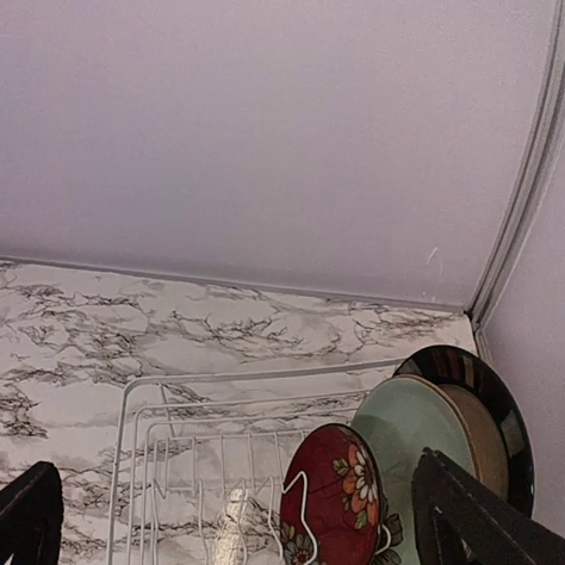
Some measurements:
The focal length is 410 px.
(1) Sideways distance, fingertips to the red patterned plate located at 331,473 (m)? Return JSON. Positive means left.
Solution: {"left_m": -0.088}
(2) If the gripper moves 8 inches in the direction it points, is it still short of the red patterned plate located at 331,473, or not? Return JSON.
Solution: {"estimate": false}
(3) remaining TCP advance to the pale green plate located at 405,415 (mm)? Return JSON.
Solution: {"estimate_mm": 161}
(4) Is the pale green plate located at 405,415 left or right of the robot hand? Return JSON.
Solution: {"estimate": "right"}
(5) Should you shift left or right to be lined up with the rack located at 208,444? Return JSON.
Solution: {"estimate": "left"}
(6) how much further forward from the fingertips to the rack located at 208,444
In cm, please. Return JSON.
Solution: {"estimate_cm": 25.8}
